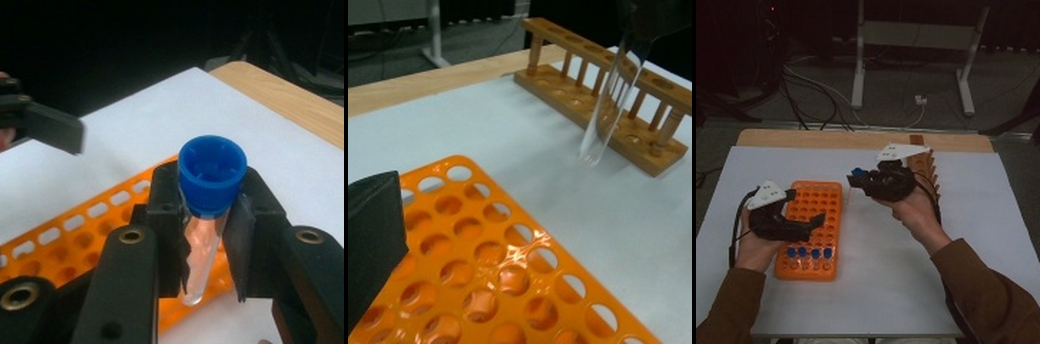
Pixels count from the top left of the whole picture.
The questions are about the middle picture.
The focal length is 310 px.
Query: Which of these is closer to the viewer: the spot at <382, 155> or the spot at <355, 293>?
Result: The spot at <355, 293>.
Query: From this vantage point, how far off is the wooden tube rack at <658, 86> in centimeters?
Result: Around 30.2 centimeters.
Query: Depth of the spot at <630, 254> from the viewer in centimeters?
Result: Around 25.3 centimeters.
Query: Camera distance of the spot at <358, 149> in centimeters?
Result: Around 30.4 centimeters.
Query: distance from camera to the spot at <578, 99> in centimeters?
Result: Around 40.6 centimeters.
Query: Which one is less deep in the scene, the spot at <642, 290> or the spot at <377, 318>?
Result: The spot at <377, 318>.
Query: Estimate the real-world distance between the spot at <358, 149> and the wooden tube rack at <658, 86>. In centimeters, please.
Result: Around 29.8 centimeters.
